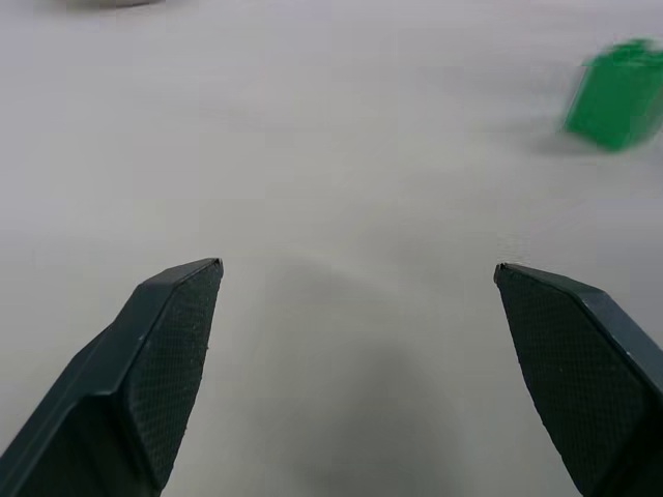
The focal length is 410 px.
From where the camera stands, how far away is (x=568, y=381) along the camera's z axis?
0.231 ft

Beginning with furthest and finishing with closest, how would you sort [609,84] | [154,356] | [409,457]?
1. [609,84]
2. [409,457]
3. [154,356]

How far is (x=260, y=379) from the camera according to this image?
0.10 m

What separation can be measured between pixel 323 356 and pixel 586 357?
0.06m

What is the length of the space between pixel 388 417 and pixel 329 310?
36 mm

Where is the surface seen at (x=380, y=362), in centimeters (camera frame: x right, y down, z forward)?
(1.3, 3.0, 10.9)

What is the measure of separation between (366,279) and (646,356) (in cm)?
8.0

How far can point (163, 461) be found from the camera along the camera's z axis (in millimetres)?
66

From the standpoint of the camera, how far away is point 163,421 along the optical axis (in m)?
0.07

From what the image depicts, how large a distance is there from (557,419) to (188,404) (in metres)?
0.07

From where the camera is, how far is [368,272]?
13.3cm

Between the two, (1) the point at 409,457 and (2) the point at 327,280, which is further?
(2) the point at 327,280

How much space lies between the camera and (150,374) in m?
0.06

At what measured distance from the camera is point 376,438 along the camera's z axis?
0.306 ft

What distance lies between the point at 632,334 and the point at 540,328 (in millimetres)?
18

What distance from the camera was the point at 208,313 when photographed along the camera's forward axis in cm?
8.8

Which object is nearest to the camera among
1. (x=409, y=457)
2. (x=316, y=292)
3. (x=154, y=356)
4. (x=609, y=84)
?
(x=154, y=356)

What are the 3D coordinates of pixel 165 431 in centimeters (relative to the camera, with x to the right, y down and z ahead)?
(-2.7, 3.0, 6.6)

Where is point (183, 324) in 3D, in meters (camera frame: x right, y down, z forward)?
(-0.027, 0.014, 0.074)

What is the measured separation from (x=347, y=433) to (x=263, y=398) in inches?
0.84

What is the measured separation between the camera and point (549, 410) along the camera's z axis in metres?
0.07

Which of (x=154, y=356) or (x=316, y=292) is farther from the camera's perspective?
(x=316, y=292)

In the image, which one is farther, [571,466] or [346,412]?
[346,412]
